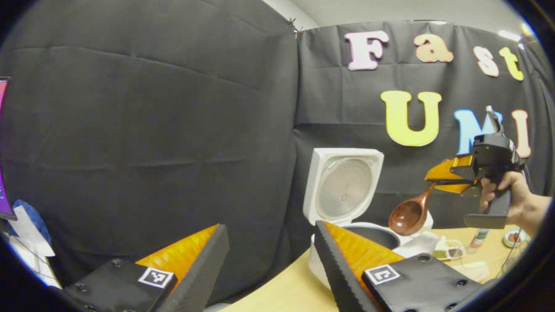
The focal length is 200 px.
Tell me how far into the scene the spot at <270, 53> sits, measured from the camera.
Somewhere near 106.6 centimetres.
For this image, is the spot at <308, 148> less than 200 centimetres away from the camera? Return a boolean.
true
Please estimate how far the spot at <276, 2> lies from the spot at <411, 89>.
Roughly 261.4 centimetres in a straight line.
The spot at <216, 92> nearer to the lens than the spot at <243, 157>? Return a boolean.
true
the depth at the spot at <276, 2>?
That's 207.9 centimetres.
